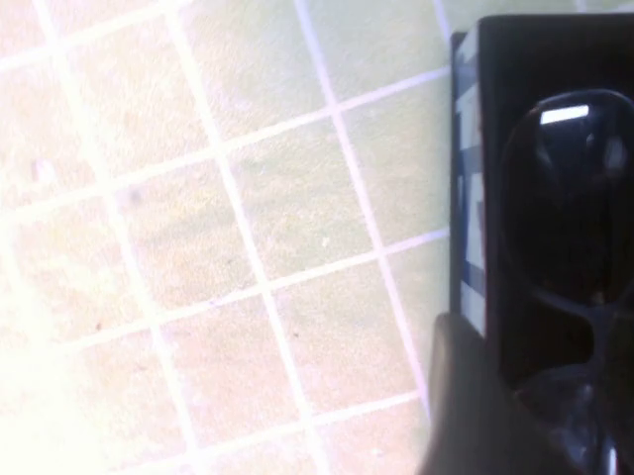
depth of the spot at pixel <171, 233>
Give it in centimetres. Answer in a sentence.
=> The image puts the spot at pixel <171, 233> at a depth of 20.0 cm.
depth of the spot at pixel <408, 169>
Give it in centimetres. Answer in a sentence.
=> The image puts the spot at pixel <408, 169> at a depth of 19.3 cm.
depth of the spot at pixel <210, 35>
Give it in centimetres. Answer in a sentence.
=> The image puts the spot at pixel <210, 35> at a depth of 19.5 cm.
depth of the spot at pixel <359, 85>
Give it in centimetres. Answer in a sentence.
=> The image puts the spot at pixel <359, 85> at a depth of 19.2 cm.
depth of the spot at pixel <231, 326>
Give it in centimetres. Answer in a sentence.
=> The image puts the spot at pixel <231, 326> at a depth of 20.2 cm.
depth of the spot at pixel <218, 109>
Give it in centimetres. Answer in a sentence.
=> The image puts the spot at pixel <218, 109> at a depth of 19.6 cm.
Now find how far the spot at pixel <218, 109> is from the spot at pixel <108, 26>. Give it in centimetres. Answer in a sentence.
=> Taking depth into account, the spot at pixel <108, 26> and the spot at pixel <218, 109> are 4.5 cm apart.
